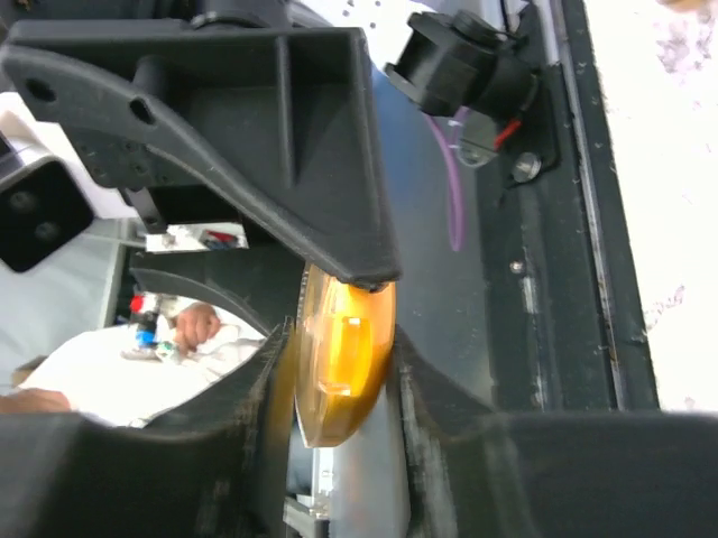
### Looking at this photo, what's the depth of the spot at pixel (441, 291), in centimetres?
54.3 cm

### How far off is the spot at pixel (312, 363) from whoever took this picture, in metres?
0.114 m

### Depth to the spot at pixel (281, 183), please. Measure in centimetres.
11.2 cm

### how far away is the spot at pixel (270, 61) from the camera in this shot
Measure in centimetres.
12.7 cm

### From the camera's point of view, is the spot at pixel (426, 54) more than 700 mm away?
no

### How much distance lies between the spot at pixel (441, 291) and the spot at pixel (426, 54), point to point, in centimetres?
27.0 cm

